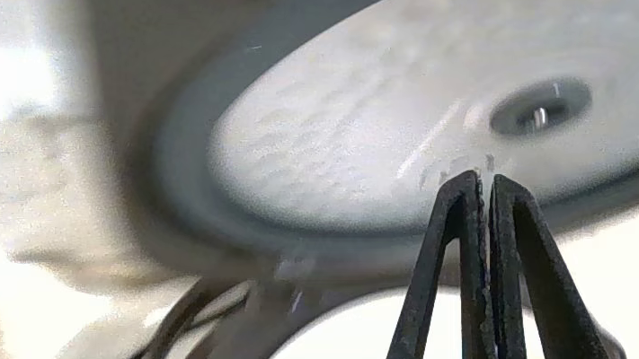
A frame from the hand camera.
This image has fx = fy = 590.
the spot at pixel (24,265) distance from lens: 449 mm
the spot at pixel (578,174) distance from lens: 279 mm
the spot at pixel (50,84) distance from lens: 360 mm
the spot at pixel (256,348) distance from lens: 327 mm
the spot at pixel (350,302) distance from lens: 344 mm
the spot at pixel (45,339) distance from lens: 471 mm
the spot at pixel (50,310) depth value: 470 mm
